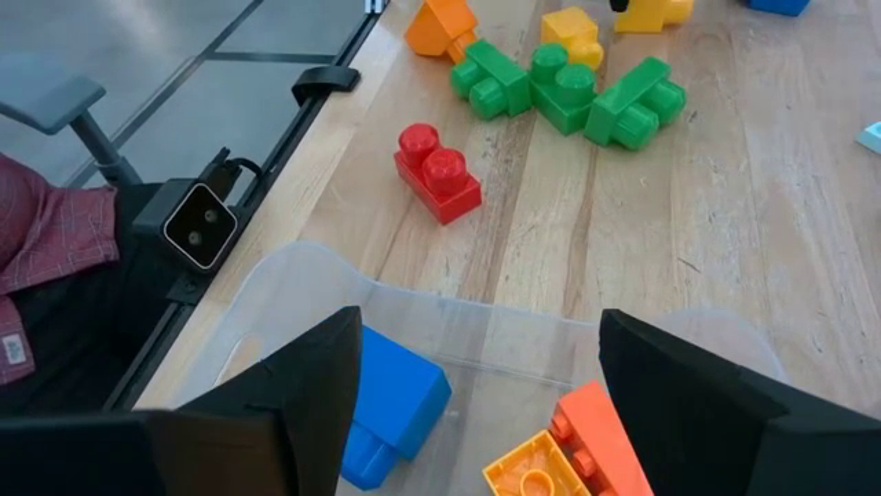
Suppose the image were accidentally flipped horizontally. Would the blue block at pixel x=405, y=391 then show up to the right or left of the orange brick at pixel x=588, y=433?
right
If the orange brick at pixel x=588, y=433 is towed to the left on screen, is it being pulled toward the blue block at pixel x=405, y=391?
yes
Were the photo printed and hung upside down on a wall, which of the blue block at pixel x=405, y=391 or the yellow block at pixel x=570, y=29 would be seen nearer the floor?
the yellow block
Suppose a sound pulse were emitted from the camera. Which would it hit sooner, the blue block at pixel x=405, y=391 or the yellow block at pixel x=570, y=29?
the blue block
